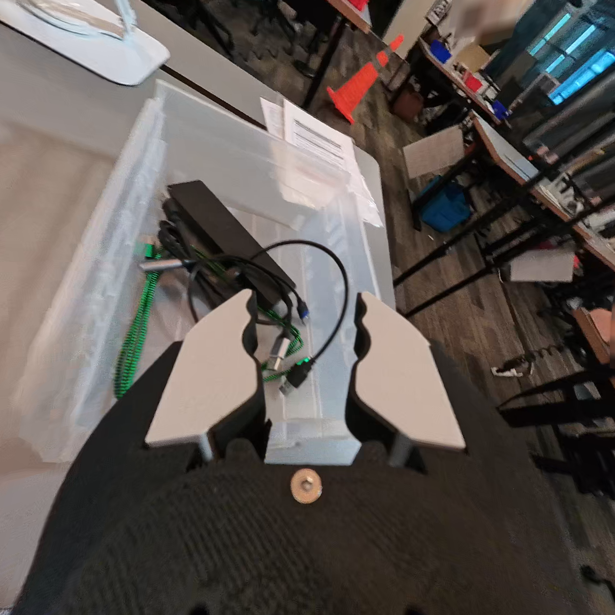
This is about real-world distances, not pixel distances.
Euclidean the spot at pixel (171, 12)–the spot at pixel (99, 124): 243.7 cm
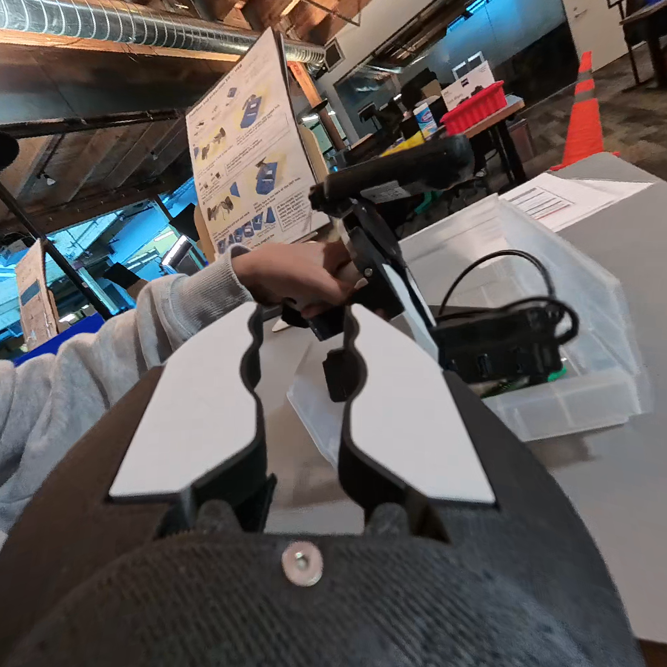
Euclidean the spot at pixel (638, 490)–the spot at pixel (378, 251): 20.8 cm
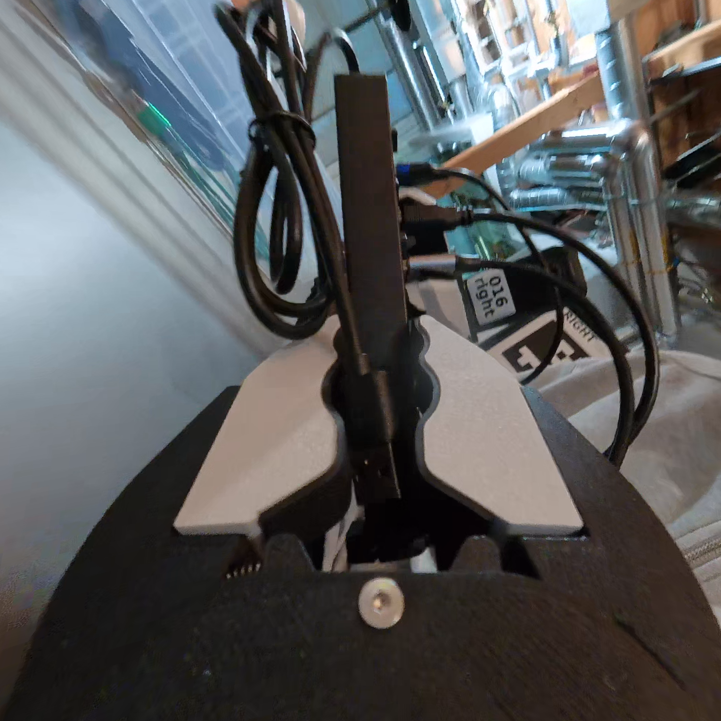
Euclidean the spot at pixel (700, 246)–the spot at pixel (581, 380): 337.0 cm
